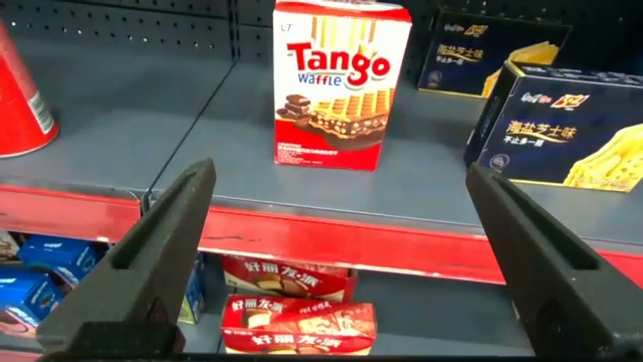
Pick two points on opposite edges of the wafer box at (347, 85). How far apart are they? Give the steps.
Actual size ≈ 9.5 cm
Opposite edges: (273, 85), (396, 85)
Apparent size = 396 − 273 = 123 px
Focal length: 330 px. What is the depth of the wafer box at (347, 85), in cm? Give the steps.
Depth = focal length × actual size / apparent size = 330 × 9.5 / 123 = 25.5 cm
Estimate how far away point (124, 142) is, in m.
0.32
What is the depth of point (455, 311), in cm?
63.7
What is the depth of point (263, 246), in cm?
27.2
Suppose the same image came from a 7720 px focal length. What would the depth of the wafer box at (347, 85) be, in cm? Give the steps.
Depth = focal length × actual size / apparent size = 7720 × 9.5 / 123 = 596.3 cm
